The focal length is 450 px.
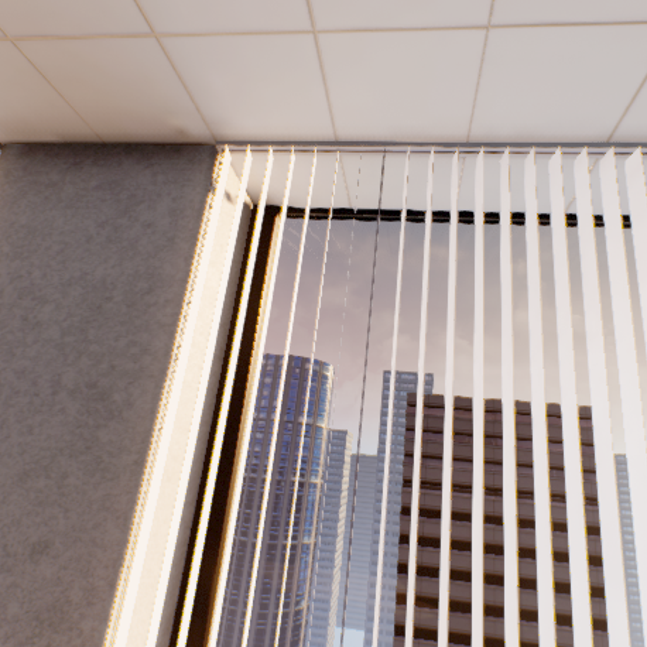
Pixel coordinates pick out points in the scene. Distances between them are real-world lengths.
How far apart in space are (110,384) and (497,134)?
1644mm

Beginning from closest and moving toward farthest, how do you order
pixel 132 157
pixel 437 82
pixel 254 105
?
pixel 437 82
pixel 254 105
pixel 132 157

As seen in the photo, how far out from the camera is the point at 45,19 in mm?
1432

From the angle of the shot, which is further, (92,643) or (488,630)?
(488,630)

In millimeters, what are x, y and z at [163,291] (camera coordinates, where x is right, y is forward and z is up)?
(-580, 1714, 120)

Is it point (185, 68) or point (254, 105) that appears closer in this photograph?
point (185, 68)

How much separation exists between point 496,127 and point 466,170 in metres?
0.26

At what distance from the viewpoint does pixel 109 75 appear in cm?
161

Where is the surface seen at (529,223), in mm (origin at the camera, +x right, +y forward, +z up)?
(1003, 2106, 485)

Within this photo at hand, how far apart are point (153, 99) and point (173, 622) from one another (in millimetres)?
1939

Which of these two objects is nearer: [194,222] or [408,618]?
[194,222]

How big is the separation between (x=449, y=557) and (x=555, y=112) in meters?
58.0

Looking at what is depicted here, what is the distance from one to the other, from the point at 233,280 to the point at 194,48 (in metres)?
0.95

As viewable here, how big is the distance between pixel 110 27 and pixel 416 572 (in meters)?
58.6

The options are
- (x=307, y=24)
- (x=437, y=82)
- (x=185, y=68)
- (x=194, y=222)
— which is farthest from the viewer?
(x=194, y=222)

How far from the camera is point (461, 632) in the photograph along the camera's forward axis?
4848 cm

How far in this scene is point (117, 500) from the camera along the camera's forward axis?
1.50 metres

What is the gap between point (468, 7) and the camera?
118cm

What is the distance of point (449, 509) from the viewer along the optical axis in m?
52.4

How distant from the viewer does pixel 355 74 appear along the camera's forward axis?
56.9 inches

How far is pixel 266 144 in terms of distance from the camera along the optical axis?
1.82 metres

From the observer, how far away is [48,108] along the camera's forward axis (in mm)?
1821

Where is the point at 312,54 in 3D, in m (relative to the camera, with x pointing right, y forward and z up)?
(-0.03, 1.40, 0.84)
